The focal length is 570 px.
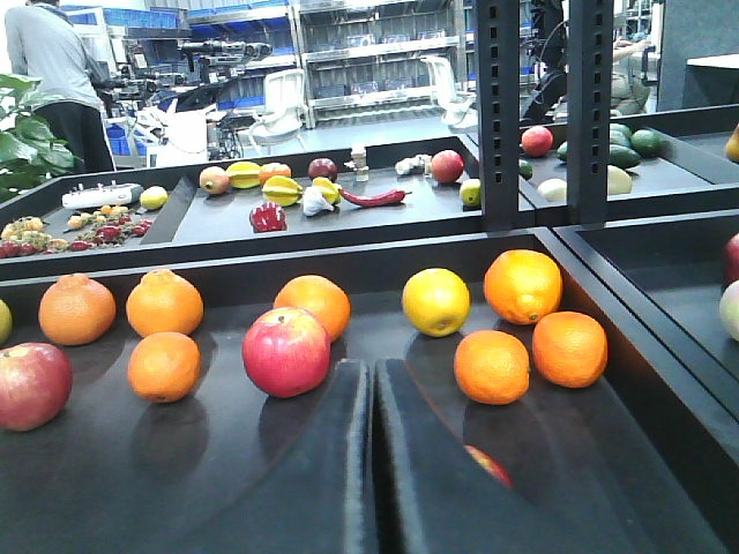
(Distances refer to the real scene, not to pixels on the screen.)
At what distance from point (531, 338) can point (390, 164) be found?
1007 mm

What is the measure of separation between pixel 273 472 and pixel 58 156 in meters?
2.713

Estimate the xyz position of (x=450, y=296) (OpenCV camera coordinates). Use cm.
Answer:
(10.1, 4.3, 68.8)

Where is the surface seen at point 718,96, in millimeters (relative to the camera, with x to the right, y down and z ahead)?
(1764, -826, 2880)

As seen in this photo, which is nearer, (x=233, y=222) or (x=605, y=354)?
(x=605, y=354)

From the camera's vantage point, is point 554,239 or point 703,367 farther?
point 554,239

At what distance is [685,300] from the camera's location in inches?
29.29

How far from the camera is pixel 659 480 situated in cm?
46.7

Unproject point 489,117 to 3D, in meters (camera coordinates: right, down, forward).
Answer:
(0.172, -0.203, 0.806)

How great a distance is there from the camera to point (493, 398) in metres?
0.558

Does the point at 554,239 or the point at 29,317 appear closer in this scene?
the point at 554,239

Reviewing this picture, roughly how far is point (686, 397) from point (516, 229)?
45.1cm

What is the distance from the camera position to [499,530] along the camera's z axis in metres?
0.063

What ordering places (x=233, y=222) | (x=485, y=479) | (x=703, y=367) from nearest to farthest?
1. (x=485, y=479)
2. (x=703, y=367)
3. (x=233, y=222)

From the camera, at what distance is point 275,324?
0.615 m

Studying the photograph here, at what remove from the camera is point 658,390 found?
0.489m

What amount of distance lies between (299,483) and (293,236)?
0.889 meters

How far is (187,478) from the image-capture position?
0.531 metres

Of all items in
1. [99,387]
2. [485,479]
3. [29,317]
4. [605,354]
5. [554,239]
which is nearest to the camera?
[485,479]

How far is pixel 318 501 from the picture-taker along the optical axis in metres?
0.068

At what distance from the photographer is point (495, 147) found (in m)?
0.830

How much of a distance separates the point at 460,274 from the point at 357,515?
0.808m

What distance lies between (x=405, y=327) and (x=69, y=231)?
98.1 centimetres
